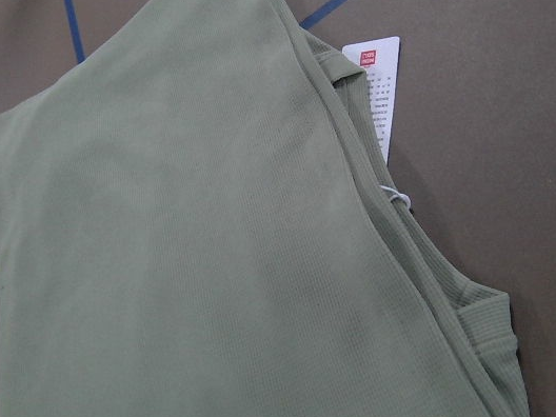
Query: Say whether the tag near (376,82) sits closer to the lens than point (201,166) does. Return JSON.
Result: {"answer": true}
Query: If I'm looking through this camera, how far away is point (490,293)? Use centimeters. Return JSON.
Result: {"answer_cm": 23}
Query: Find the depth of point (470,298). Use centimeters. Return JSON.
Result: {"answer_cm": 24}
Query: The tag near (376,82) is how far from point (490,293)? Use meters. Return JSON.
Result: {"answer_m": 0.15}
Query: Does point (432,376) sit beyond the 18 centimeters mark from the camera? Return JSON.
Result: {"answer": true}
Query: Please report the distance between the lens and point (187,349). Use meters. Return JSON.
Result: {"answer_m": 0.31}
